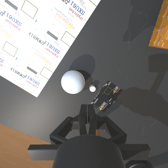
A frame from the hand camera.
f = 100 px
A straight line from the card at <106, 96> to the cap at <92, 88> would be 0.055 m long.
In this image, the depth of the surface at <5, 155> is roughly 1.303 m.
Between the ball at <73, 82> and the cap at <92, 88>, the object deeper in the scene is the cap.
Of the surface at <111, 46> and the card at <106, 96>, the one in front from the camera's view is the surface at <111, 46>.
From the viewpoint of this photo, the surface at <159, 70> is 0.273 m away.
The scene depth at the surface at <33, 65> is 0.266 m.
From the viewpoint of this photo, the surface at <118, 63> is 0.266 m away.
